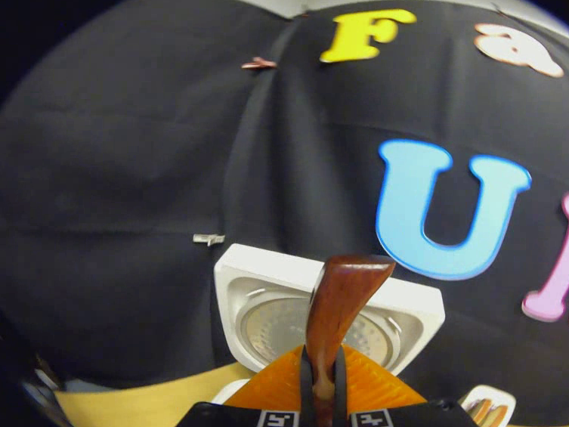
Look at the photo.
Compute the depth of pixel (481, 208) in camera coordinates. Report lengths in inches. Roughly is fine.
It's about 14 inches away.

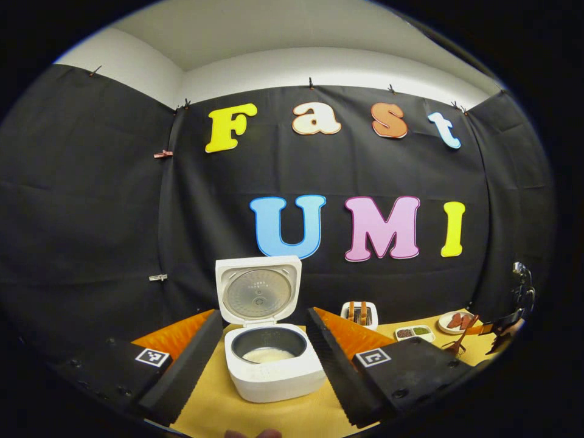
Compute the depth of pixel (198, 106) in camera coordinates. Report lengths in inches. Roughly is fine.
It's about 34 inches away.

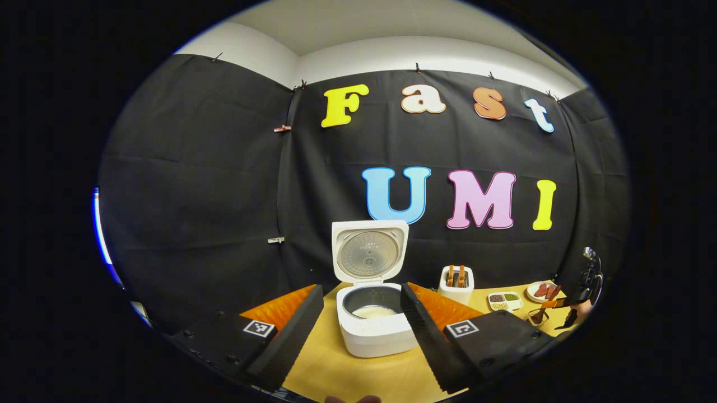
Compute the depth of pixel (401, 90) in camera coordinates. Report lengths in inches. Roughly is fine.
It's about 30 inches away.

